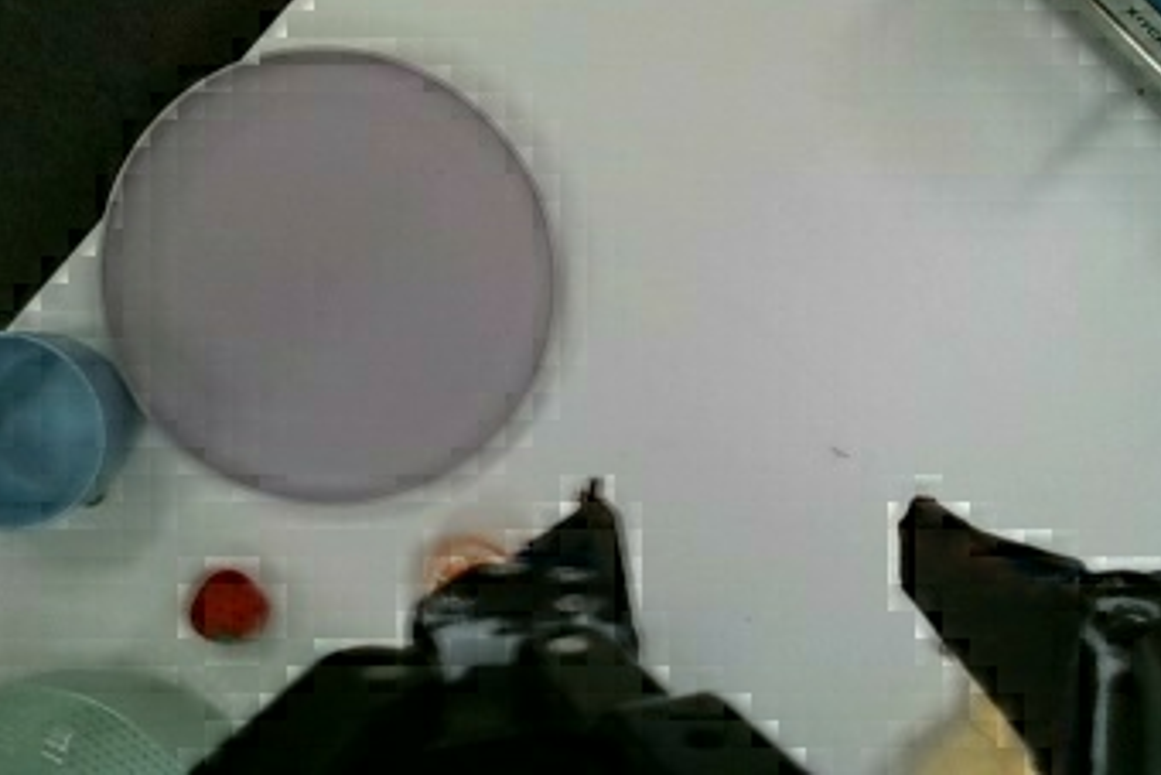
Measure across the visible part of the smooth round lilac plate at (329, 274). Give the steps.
Physical span: about 23.0 cm
Opposite edges: (317, 53), (342, 500)
Span in the image = sqrt((342 - 317)^2 + (500 - 53)^2) = 448 px
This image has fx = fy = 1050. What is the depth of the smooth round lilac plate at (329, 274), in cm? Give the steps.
Distance = focal length * physical span / span in the image = 1050 * 23.0 / 448 = 53.9 cm
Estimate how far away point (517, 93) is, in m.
0.552
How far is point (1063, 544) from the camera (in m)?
0.556
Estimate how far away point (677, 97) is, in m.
0.554
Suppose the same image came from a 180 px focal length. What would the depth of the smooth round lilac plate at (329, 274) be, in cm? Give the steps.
Distance = focal length * physical span / span in the image = 180 * 23.0 / 448 = 9.2 cm
